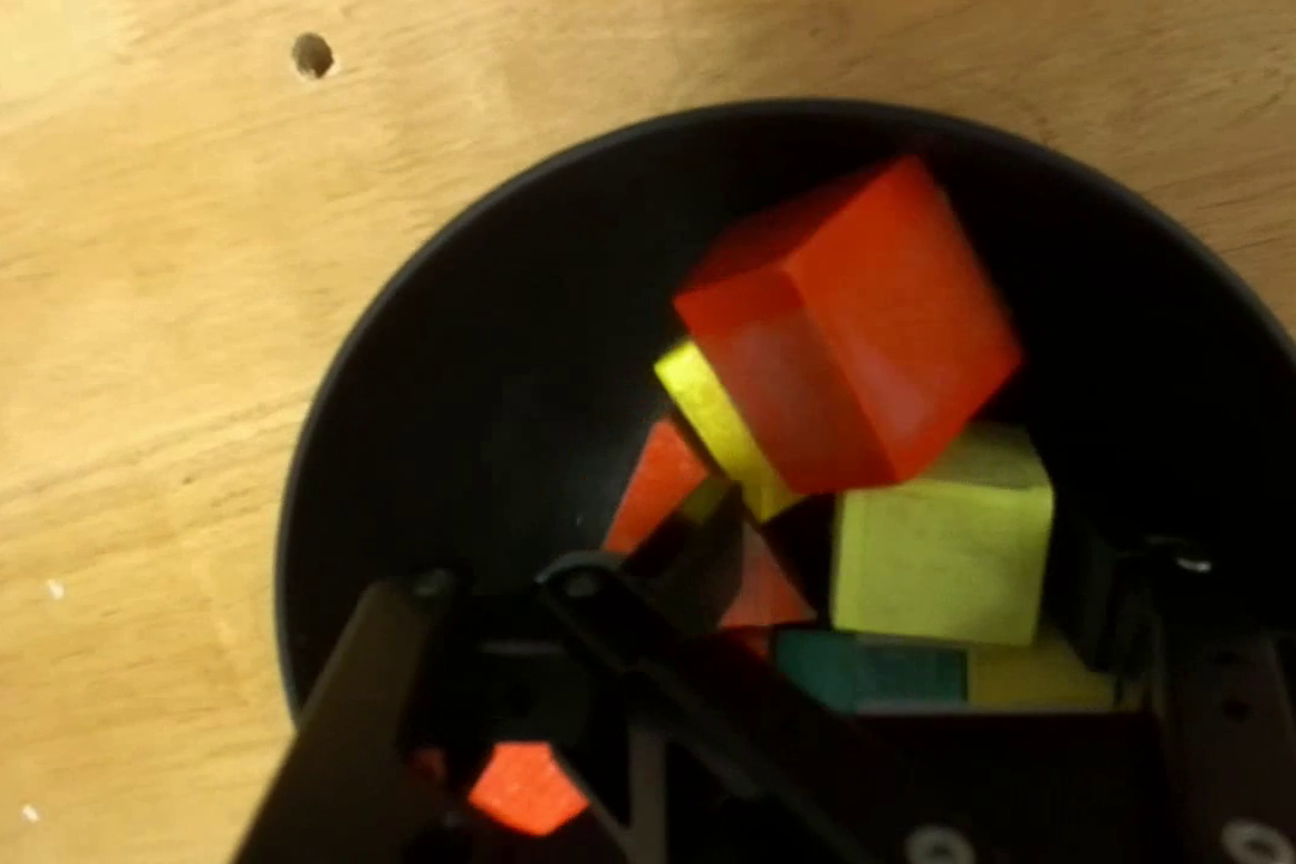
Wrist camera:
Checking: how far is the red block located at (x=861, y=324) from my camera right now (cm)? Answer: 13 cm.
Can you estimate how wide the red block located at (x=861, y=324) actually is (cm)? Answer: The red block located at (x=861, y=324): about 4 cm.
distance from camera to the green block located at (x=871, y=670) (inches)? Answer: The depth is 6 in.
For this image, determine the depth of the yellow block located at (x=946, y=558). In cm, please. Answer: 15 cm.
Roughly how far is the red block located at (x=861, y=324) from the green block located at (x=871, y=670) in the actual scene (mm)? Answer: I'd say 67 mm.
